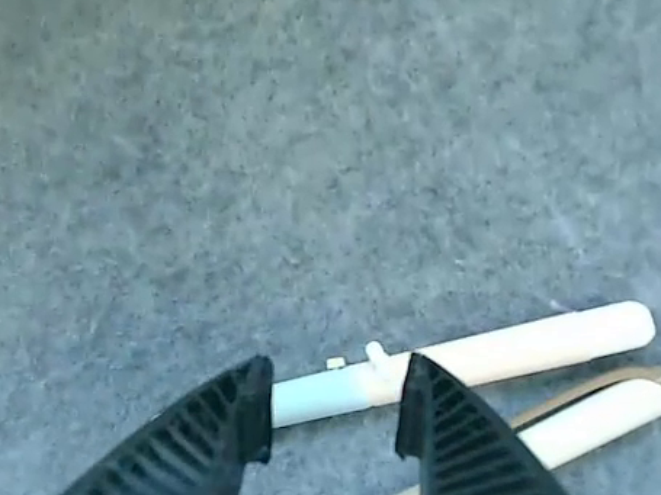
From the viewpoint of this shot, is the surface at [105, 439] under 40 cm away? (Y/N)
Y
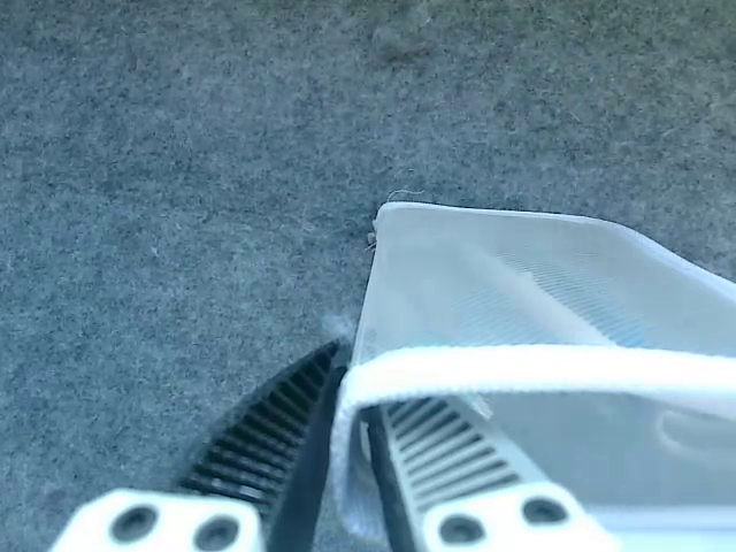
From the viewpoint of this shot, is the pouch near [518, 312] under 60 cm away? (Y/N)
Y
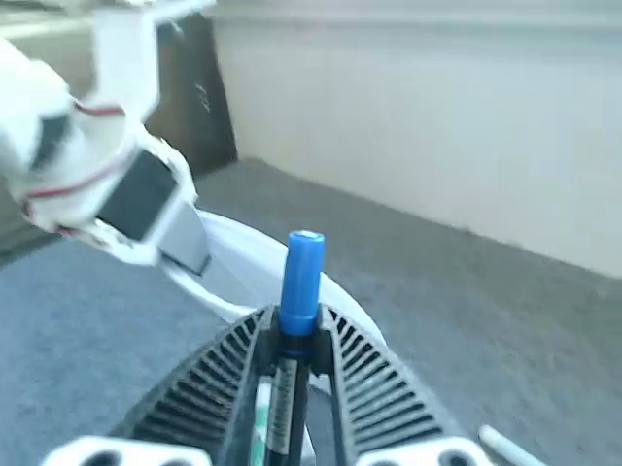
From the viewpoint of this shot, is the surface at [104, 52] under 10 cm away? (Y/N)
N
